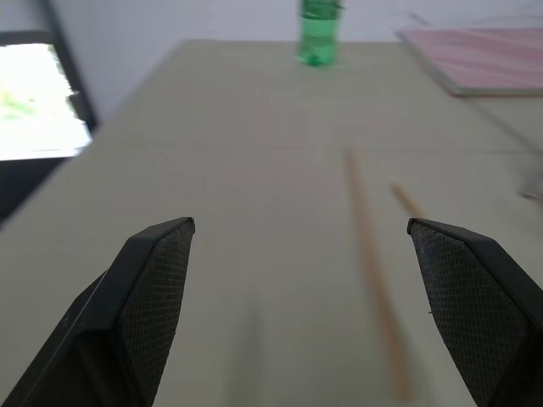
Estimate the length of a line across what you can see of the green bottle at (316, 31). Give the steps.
True size: about 5.6 cm
Edges: (301, 31), (336, 33)
Apparent size = sqrt((336 - 301)^2 + (33 - 31)^2) = 35 px
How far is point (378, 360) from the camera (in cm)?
15.3
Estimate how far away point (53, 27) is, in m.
0.816
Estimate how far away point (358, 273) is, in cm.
20.2
